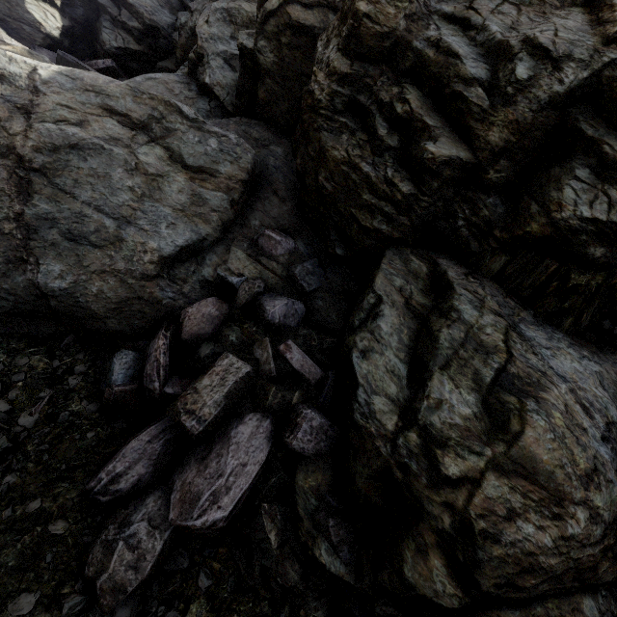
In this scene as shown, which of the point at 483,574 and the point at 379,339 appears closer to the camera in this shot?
the point at 483,574

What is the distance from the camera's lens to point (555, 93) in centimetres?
323

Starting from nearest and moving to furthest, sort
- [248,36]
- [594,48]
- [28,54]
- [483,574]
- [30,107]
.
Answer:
[483,574] < [594,48] < [30,107] < [28,54] < [248,36]

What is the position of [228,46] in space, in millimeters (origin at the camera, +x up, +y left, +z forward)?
(6814, 2096, 8031)

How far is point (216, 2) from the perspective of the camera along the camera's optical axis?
8.31 metres

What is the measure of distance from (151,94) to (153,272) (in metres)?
2.68

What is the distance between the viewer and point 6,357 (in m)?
4.07

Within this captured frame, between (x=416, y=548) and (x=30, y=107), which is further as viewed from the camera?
(x=30, y=107)

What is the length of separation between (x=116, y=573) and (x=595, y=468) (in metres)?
4.26

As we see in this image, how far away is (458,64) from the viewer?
11.6ft

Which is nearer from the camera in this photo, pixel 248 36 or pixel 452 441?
pixel 452 441

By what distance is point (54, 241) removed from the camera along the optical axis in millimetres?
4211

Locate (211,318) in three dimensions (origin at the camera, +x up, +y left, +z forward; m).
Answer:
(-0.15, 1.42, 4.52)

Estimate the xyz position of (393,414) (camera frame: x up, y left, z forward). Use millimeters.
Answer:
(-975, -788, 2850)

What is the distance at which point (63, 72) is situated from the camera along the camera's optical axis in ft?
14.1

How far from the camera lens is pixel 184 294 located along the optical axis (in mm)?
4719

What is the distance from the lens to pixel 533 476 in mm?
2432

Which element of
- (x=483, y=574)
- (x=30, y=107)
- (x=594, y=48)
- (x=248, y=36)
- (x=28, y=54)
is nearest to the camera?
(x=483, y=574)

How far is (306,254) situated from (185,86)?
22.2 ft

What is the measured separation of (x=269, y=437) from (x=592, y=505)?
293 centimetres

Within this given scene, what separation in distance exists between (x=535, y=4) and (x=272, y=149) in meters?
4.35

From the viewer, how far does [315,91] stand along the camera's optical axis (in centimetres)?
434

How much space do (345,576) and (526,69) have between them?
552cm
